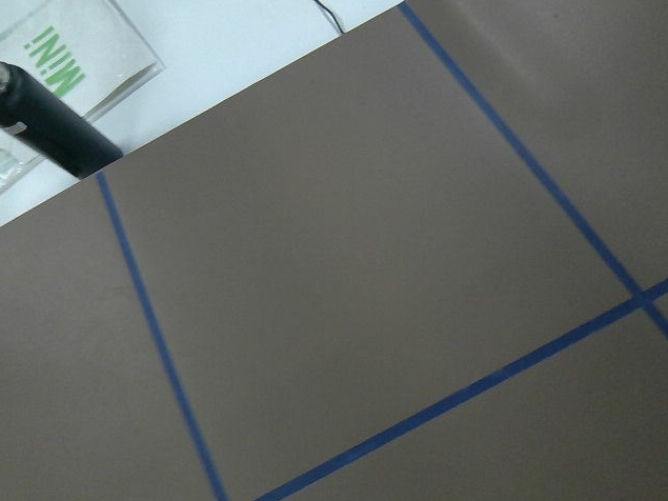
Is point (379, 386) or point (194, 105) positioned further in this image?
point (194, 105)

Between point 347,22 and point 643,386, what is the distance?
482mm

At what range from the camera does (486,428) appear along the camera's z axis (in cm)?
40.5

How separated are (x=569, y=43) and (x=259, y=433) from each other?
488mm

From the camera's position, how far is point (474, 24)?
528 mm

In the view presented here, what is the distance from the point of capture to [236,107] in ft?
1.872

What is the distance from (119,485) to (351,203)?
0.353m

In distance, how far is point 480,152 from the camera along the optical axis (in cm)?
48.1

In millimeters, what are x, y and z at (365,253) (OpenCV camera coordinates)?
(31, 3, 478)

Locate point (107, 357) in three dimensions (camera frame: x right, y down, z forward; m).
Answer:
(-0.235, 0.111, 0.507)

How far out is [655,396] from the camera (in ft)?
1.263

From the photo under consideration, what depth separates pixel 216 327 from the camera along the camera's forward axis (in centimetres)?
49.0

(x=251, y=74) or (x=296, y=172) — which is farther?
(x=251, y=74)

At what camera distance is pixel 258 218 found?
51.7cm

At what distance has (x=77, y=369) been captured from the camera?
1.677 ft

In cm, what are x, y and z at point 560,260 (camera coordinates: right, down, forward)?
(20.0, 0.9, 43.3)

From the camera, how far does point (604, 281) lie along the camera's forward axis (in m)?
0.419

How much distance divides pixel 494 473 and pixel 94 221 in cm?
49.0

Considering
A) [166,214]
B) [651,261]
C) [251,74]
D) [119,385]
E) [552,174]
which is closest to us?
[651,261]

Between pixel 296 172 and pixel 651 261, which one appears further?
pixel 296 172

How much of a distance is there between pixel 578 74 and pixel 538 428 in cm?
33.8

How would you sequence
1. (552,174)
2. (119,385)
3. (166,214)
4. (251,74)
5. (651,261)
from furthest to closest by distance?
1. (251,74)
2. (166,214)
3. (119,385)
4. (552,174)
5. (651,261)

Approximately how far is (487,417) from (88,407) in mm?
388
